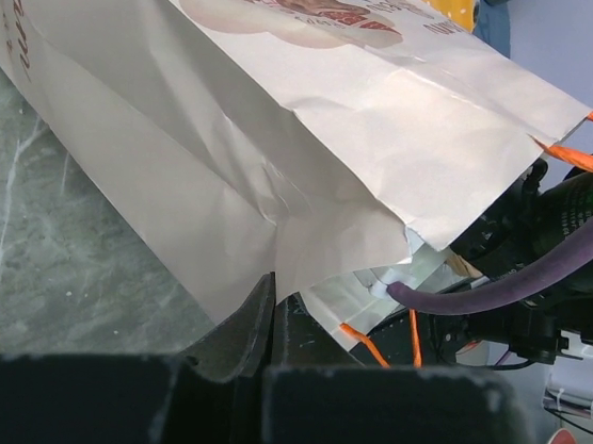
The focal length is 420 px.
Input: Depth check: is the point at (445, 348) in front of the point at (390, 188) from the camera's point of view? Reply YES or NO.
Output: NO
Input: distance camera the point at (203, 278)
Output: 0.178 m
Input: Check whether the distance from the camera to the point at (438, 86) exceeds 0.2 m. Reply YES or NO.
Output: NO
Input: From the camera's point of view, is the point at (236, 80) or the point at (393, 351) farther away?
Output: The point at (393, 351)
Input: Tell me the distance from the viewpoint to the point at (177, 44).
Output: 0.143 m
